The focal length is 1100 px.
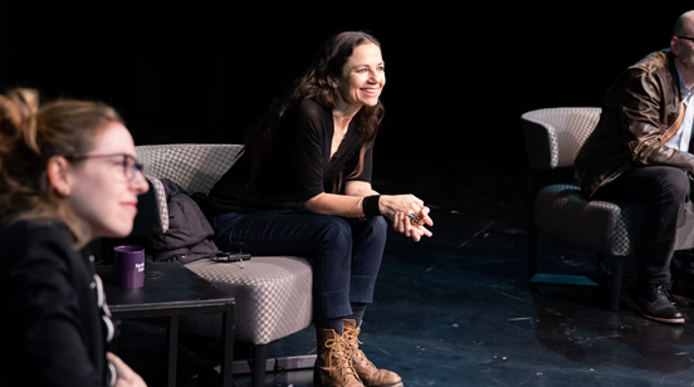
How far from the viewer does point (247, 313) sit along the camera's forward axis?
130 inches

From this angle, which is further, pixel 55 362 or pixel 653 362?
pixel 653 362

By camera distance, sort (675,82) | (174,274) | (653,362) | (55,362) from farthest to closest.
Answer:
(675,82)
(653,362)
(174,274)
(55,362)

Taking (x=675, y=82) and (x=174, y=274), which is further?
(x=675, y=82)

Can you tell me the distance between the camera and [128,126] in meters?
9.90

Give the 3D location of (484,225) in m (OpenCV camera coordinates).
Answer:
(0.77, 0.18, 6.18)

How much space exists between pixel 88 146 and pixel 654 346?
2956mm

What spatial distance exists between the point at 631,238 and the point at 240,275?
6.40ft

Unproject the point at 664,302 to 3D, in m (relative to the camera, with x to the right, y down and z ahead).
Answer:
(1.31, 0.45, 4.54)

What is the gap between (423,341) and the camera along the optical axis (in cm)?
414

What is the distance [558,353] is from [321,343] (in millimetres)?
1021

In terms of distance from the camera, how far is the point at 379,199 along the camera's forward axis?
3.54 meters

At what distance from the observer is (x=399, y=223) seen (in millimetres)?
3532

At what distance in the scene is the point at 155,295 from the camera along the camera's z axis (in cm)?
293

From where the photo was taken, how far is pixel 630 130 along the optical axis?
15.1 ft

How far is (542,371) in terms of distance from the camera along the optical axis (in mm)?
3852

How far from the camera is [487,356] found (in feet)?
13.1

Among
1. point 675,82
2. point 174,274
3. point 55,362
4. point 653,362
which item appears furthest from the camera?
point 675,82

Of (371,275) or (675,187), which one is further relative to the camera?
(675,187)

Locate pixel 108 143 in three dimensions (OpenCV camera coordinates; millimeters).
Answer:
(-387, -81, 1798)

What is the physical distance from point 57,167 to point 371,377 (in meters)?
2.00

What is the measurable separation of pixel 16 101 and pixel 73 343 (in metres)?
0.40

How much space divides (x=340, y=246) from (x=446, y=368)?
2.25ft
